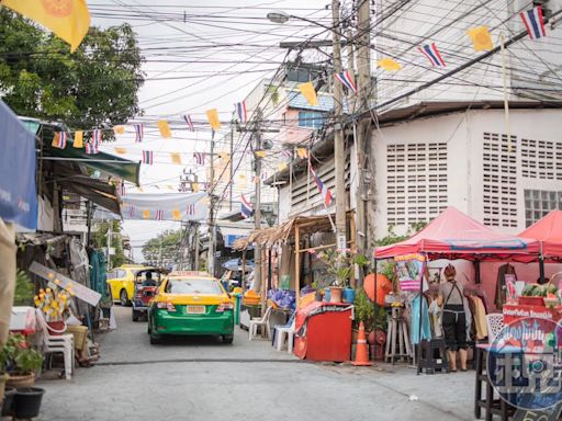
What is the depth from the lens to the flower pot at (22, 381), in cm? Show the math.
Edge pixels: (6, 382), (35, 379)
Actual size parallel to the image plane ≈ 32.5 cm
Size in pixels = √((35 - 6)² + (382 - 379)²) = 29 px
Focal length ≈ 600 px
Distance = focal length × actual size / size in pixels = 600 × 32.5 / 29 = 672.4 cm
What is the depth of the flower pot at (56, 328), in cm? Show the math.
Edge pixels: (47, 328), (66, 328)
Actual size parallel to the image plane ≈ 31.1 cm
Size in pixels = 66 - 47 = 19 px
Distance = focal length × actual size / size in pixels = 600 × 31.1 / 19 = 982.1 cm
